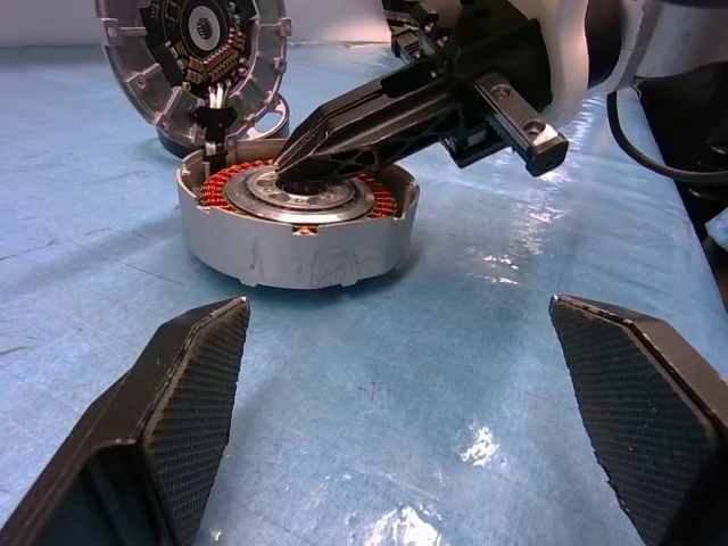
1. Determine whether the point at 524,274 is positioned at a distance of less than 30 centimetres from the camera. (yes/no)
yes
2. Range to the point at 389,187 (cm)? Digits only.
19.8
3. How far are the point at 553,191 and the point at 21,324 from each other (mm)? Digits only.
299
